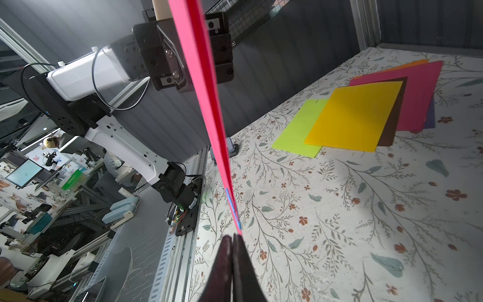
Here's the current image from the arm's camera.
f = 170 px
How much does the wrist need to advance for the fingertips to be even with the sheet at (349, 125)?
0.318 m
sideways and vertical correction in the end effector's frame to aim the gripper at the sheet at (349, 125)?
0.270 m right, then 0.044 m down
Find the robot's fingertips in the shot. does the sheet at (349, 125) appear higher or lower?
higher
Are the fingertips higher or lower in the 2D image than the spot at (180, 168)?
lower
